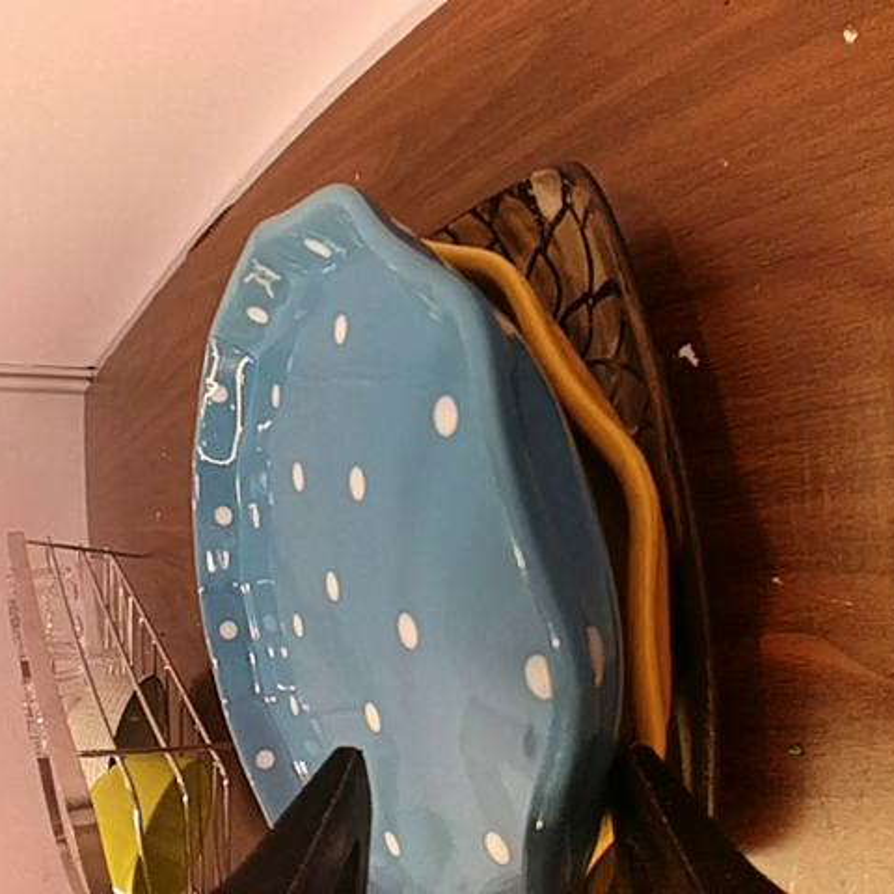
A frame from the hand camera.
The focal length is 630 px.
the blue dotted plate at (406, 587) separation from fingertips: 5 cm
